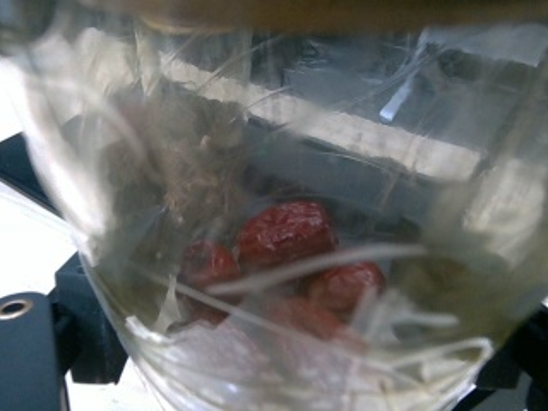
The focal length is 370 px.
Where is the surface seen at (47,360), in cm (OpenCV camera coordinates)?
(-3.2, 2.2, 4.9)

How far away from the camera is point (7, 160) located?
29.8 cm

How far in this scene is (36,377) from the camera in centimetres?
4.7

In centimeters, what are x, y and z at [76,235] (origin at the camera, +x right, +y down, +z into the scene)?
(-14.0, 2.1, 25.2)

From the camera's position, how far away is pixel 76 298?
0.213 ft

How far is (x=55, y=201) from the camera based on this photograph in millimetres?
273

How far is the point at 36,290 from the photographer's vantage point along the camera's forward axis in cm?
22.6

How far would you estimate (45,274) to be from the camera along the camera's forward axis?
23.6 centimetres

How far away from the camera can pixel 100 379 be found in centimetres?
6.7

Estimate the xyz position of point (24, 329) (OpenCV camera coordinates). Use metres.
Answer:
(-0.038, 0.019, 0.054)

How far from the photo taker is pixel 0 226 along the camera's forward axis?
0.856 ft

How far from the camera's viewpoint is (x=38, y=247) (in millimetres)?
251
